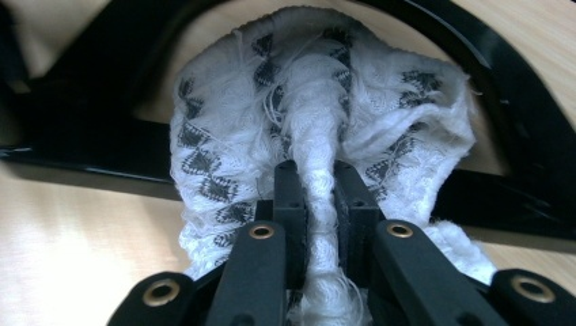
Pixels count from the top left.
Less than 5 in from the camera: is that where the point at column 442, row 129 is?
Yes
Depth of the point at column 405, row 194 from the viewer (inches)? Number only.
3.7
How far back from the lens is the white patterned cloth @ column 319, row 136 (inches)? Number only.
3.5
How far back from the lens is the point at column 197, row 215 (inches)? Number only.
3.4
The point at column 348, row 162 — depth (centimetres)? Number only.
9.7
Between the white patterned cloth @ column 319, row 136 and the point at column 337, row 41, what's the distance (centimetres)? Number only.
3.3
